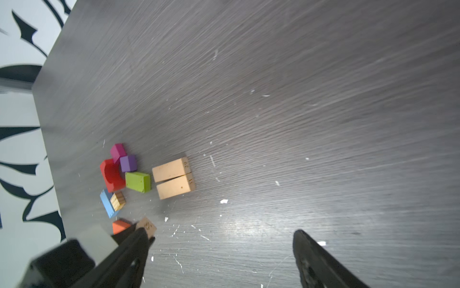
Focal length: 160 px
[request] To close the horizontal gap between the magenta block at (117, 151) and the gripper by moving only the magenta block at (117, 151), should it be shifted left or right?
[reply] right
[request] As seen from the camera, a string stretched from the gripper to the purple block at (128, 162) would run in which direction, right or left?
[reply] left
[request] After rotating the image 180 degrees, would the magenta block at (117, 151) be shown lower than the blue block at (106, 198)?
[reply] yes
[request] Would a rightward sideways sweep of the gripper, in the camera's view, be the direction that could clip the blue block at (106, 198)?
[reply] no
